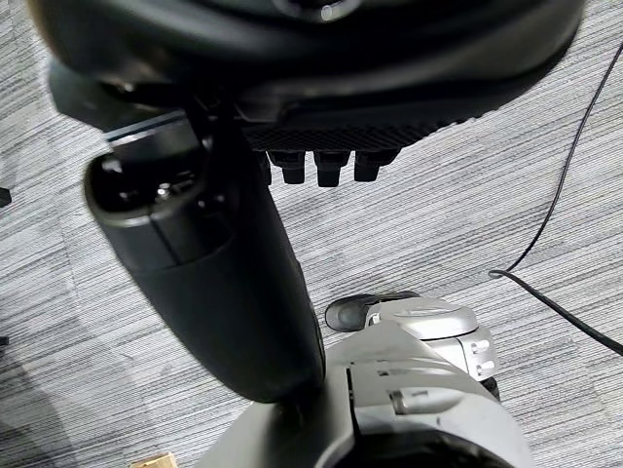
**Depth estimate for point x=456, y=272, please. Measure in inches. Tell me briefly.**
That's 23 inches.

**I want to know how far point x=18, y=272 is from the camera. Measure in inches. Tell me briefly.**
30 inches or so.

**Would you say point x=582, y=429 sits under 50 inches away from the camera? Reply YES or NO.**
YES.

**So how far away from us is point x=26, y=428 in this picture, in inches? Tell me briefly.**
Around 28 inches.

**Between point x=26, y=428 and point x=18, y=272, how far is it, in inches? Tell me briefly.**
~15 inches

